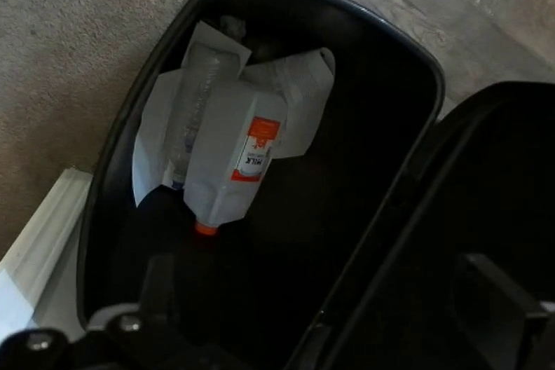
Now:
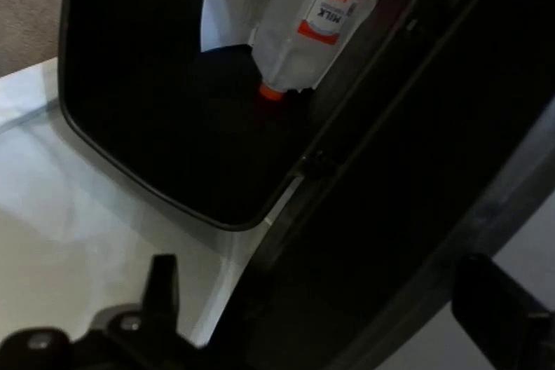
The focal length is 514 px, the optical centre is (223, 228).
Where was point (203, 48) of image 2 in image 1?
[137, 202]
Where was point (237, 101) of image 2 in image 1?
[184, 245]
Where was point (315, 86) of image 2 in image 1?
[244, 217]
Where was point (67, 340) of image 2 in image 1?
on the gripper
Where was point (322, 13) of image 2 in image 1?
[249, 161]
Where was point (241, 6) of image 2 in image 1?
[156, 156]
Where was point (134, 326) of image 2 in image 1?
on the gripper
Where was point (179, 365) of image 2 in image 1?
on the gripper
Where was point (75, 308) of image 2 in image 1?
out of view
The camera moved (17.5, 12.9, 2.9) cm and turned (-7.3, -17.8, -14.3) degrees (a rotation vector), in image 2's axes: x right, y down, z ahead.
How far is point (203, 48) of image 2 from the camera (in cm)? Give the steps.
Same point in image 1: (137, 202)
Lens distortion: small
With the camera's turn undone = (137, 202) rotated by (7.3, 17.8, 14.3) degrees = (314, 135)
Disparity in x = 314 - 203 = 111 px
Pixels from centre = 314 - 223 = 91 px
Depth = (focal length * move right - pixels from centre * move ahead) / disparity = (514 * 17.5 - 91 * 2.9) / 111 = (8995 - 263.9) / 111 = 8731.1 / 111 = 78.7 cm
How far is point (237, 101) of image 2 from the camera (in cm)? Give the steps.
Same point in image 1: (184, 245)
Lens distortion: small
With the camera's turn undone = (184, 245) rotated by (7.3, 17.8, 14.3) degrees = (350, 189)
Disparity in x = 350 - 237 = 113 px
Pixels from centre = 350 - 223 = 127 px
Depth = (focal length * move right - pixels from centre * move ahead) / disparity = (514 * 17.5 - 127 * 2.9) / 113 = (8995 - 368.3) / 113 = 8626.7 / 113 = 76.3 cm
